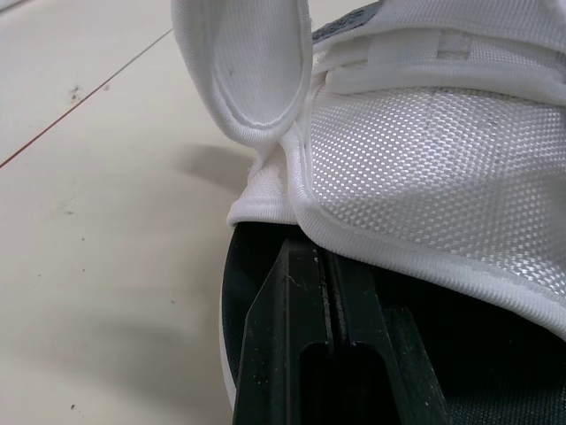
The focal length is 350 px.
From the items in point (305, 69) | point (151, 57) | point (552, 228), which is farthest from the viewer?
point (151, 57)

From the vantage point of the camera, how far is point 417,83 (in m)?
0.082

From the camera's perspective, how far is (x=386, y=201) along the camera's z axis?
6.9 centimetres

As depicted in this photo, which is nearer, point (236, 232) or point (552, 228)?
point (552, 228)

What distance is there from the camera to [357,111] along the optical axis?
86mm

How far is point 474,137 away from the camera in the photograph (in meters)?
0.073

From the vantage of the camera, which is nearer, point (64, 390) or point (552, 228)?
point (552, 228)

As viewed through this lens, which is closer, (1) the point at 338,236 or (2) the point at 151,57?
(1) the point at 338,236

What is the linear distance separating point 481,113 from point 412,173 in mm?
22

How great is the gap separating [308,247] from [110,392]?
0.072 m

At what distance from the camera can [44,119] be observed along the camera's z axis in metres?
0.210

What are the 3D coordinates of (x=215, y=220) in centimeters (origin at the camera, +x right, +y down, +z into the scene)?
(-2.7, 0.3, 14.0)

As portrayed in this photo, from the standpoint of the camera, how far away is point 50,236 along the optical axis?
14.1 cm

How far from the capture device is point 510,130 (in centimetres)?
7.3

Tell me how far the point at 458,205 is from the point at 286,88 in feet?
0.160

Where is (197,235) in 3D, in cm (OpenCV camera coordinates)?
(-3.3, 0.9, 13.5)

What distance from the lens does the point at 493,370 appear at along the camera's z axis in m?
0.073

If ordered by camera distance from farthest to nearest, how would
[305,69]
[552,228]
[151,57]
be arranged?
[151,57]
[305,69]
[552,228]

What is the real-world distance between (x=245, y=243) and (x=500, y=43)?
0.080 meters

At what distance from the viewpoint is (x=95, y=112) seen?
0.687ft

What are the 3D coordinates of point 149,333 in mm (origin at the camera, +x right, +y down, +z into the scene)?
(-41, 37, 107)

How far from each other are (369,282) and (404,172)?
0.079 ft
